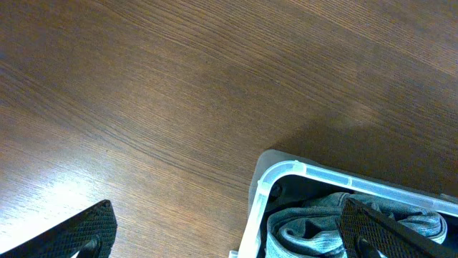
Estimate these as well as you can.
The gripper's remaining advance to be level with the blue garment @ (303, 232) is 7.7 cm.
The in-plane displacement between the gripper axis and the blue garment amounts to 6.7 cm to the right and 10.5 cm down.
